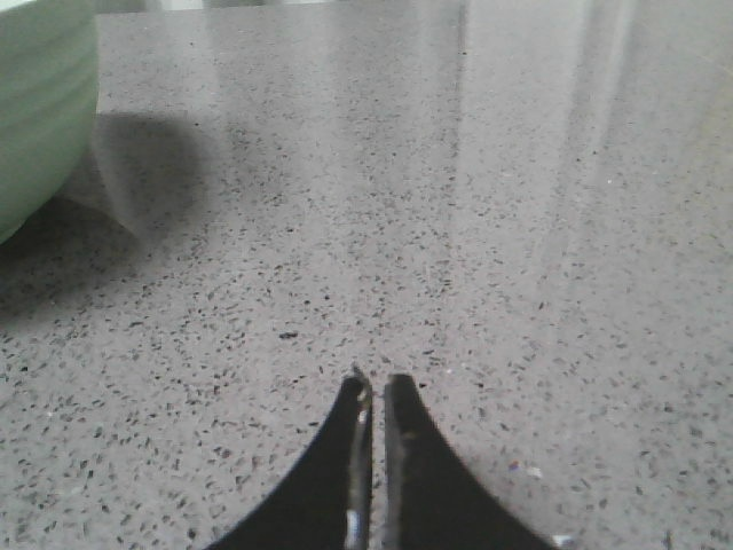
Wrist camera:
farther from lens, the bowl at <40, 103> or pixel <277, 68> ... Pixel <277, 68>
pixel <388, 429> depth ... 8.9 centimetres
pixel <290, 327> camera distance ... 19.3 centimetres
